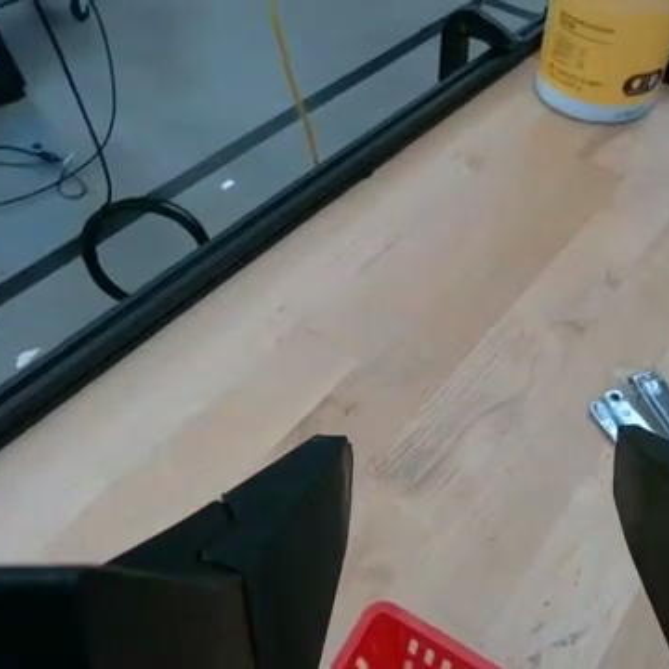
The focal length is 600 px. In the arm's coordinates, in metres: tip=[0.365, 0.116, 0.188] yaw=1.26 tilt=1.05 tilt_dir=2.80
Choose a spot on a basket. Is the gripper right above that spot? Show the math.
Basket: pixel (393, 642)
Spot straight below the gripper: (434, 643)
Error right in the picture ≈ -0.015 m
Error up in the picture ≈ 0.003 m
Picture right, in the arm's axes = (cos(yaw), sin(yaw)) = (cos(1.26), sin(1.26)) = (0.306, 0.952)
Picture up, in the arm's axes = (-sin(yaw), cos(yaw)) = (-0.952, 0.306)
Move = error right × picture right + error up × picture up = -0.015 × (0.306, 0.952) + 0.003 × (-0.952, 0.306) = (-0.007, -0.013) m
Goal = tip + move = (0.365, 0.116) + (-0.007, -0.013) = (0.358, 0.103) m
Length of the move = √((-0.007)² + (-0.013)²) = 0.015 m
Lined up (within 0.02 m)? 0.015 < 0.02, so yes
